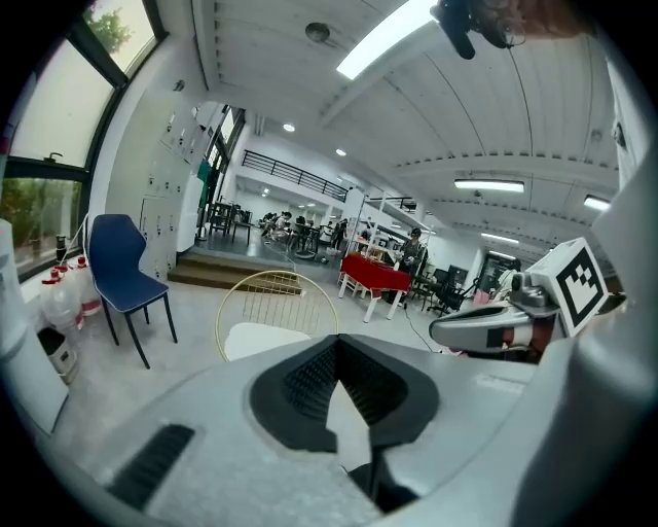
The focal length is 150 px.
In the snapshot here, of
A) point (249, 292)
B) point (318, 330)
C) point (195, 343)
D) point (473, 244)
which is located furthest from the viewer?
point (473, 244)

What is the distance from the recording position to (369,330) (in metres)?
1.760

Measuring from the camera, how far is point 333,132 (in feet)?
7.866

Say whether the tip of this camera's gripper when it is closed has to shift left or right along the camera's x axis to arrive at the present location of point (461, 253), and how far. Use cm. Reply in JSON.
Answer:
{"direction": "right", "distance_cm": 470.8}

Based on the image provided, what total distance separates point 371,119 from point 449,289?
3.745m

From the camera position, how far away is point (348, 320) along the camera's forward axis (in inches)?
73.93

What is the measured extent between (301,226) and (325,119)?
8.137ft

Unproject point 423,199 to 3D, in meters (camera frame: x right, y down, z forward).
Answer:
(2.432, -1.645, 3.693)

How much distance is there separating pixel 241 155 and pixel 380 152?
525.4cm

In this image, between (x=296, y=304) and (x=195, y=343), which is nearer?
(x=195, y=343)

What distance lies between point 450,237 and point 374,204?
164.24 inches

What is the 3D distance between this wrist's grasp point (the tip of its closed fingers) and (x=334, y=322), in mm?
1782

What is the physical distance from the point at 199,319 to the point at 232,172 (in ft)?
19.699

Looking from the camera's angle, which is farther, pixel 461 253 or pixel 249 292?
pixel 461 253

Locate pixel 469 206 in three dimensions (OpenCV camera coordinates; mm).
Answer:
(3528, -1392, 3135)

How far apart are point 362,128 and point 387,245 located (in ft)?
7.201

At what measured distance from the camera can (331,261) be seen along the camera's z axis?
12.783ft

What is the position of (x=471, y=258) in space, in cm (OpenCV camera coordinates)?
(503.1, -4.9, 454.8)

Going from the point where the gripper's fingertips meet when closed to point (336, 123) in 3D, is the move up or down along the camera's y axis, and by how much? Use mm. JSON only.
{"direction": "up", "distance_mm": 2388}

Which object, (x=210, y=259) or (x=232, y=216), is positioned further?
(x=232, y=216)

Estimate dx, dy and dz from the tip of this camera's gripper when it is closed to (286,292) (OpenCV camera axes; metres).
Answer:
(-0.649, 0.399, 1.973)

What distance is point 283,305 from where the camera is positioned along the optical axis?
1.798 meters

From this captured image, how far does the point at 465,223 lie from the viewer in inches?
168.22

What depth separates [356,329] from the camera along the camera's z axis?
172.0cm

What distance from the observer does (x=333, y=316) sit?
6.182 feet

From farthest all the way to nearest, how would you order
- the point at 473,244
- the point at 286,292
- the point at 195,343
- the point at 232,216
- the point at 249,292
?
the point at 473,244
the point at 232,216
the point at 286,292
the point at 249,292
the point at 195,343

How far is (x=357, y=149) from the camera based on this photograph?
2664 mm
